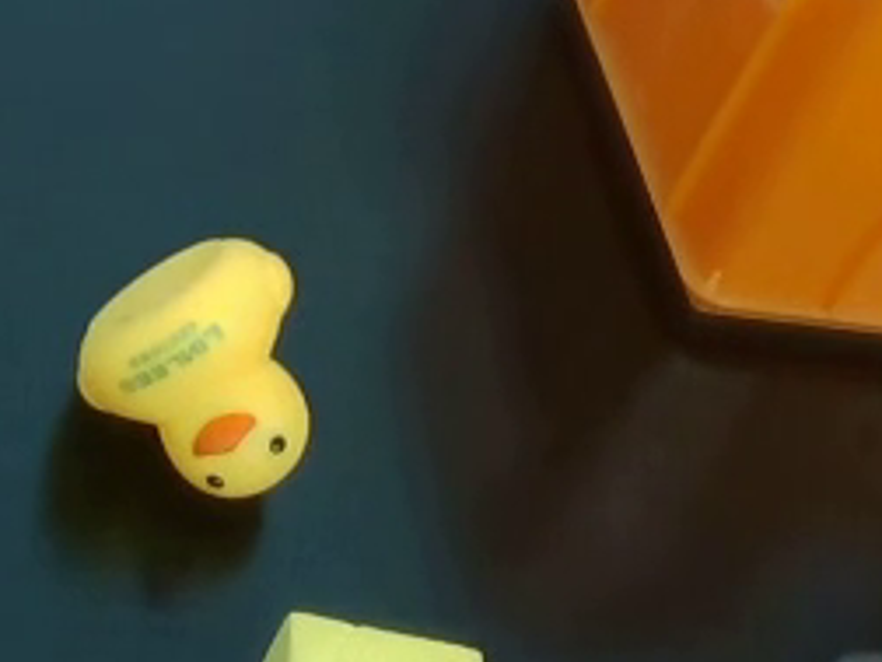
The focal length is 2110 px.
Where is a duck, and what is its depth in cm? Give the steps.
Location: (176, 355)
Edges: (128, 286), (310, 429)
Apparent size = sqrt((310 - 128)^2 + (429 - 286)^2) = 231 px
True size: about 4.9 cm
Depth = focal length * true size / apparent size = 2110 * 4.9 / 231 = 44.8 cm
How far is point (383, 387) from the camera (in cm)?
48.4
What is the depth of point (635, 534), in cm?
47.0
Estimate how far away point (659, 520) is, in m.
0.476
